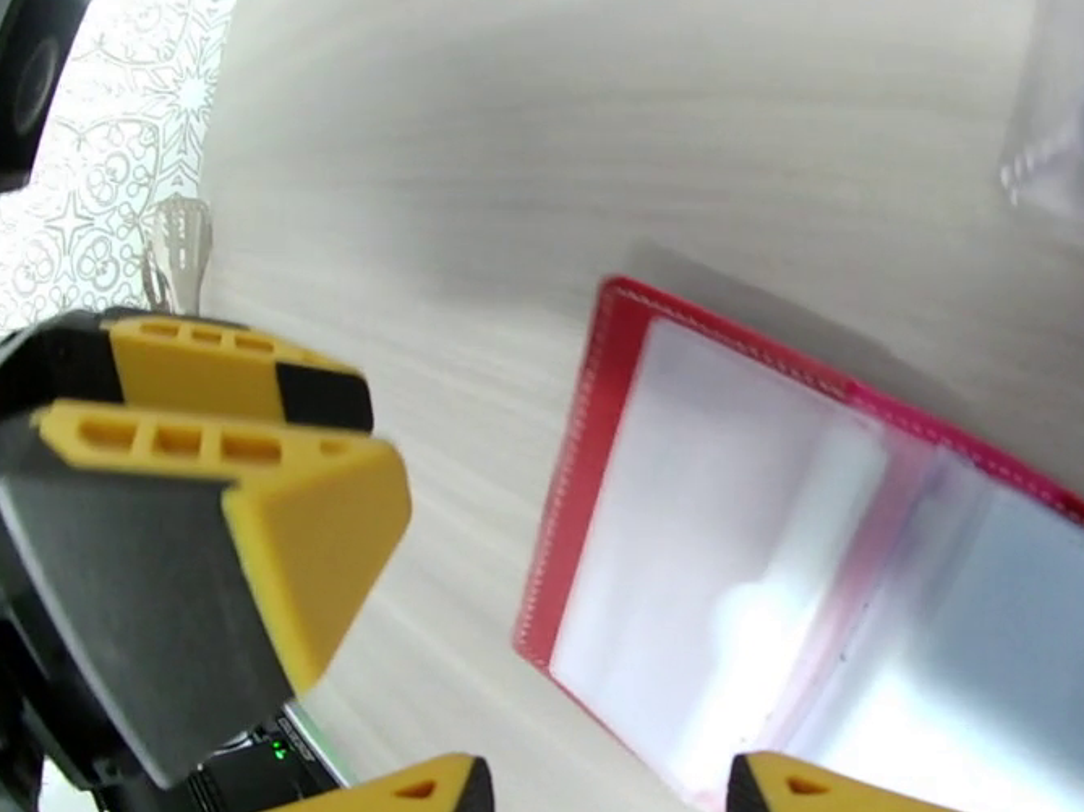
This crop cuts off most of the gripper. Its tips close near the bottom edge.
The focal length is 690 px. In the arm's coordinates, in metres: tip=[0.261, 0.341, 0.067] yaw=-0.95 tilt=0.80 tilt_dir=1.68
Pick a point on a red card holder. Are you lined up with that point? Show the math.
Red card holder: pixel (785, 559)
Where the gripper would land if lowered straight down: (797, 677)
Error right in the picture ≈ -0.005 m
Error up in the picture ≈ 0.023 m
Picture right, in the arm's axes = (cos(yaw), sin(yaw)) = (cos(-0.95), sin(-0.95)) = (0.582, -0.813)
Picture up, in the arm's axes = (-sin(yaw), cos(yaw)) = (0.813, 0.582)
Move = error right × picture right + error up × picture up = -0.005 × (0.582, -0.813) + 0.023 × (0.813, 0.582) = (0.016, 0.017) m
Goal = tip + move = (0.261, 0.341) + (0.016, 0.017) = (0.277, 0.358) m
Distance to move = √(0.016² + 0.017²) = 0.023 m
Lined up (within 0.02 m)? 0.023 ≥ 0.02, so no
